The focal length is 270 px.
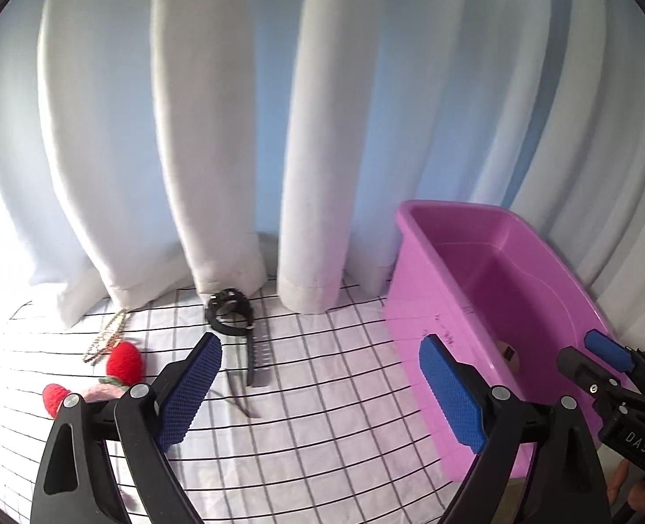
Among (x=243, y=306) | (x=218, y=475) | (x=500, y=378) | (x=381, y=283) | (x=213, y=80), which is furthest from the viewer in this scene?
(x=381, y=283)

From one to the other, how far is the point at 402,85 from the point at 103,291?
538 millimetres

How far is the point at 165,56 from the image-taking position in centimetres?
14.0

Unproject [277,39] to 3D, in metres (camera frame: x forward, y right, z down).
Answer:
(0.203, -0.045, -0.226)

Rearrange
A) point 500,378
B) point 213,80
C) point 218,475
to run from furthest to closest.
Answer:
point 218,475
point 213,80
point 500,378

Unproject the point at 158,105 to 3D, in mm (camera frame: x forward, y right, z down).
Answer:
(168, -137, -131)

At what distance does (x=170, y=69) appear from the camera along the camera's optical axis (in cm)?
15.1

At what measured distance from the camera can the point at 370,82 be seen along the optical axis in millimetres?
217

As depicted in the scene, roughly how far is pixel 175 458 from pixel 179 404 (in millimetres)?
263

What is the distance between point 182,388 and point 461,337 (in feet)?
0.72

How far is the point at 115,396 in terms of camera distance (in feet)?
0.76

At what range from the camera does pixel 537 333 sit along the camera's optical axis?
0.32 meters

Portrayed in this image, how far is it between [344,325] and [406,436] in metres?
0.19

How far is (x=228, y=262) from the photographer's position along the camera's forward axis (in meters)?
0.34

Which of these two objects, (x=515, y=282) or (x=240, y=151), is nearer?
(x=240, y=151)

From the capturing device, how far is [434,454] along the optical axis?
0.26m

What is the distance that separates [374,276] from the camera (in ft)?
1.38

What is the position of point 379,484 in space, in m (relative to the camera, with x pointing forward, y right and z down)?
(0.231, 0.066, 0.258)

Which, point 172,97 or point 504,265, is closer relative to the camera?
point 172,97

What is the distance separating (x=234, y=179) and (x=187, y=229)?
75 mm

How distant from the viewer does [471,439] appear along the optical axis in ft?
0.20

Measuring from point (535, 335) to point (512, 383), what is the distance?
26.3 centimetres
